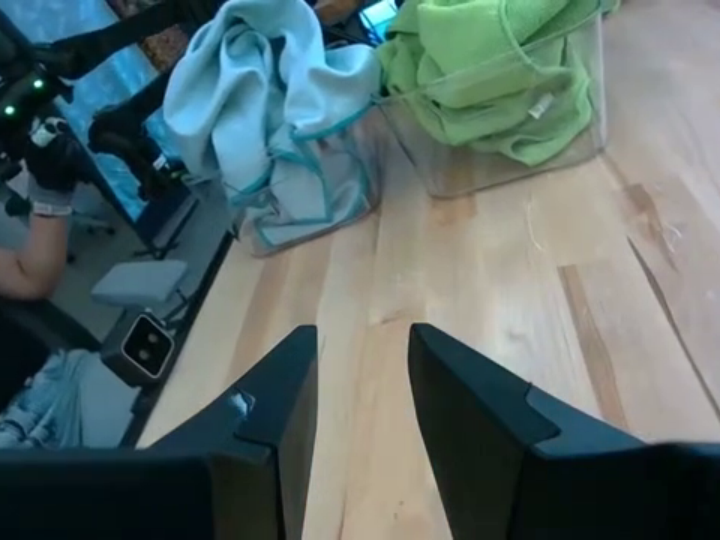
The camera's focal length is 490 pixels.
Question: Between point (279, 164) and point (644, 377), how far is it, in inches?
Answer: 12.7in

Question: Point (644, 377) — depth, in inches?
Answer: 9.6in

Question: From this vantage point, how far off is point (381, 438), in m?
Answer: 0.280m

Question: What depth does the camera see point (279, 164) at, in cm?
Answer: 43.9cm

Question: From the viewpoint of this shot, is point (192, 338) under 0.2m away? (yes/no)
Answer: no

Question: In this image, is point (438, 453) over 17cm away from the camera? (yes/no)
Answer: no

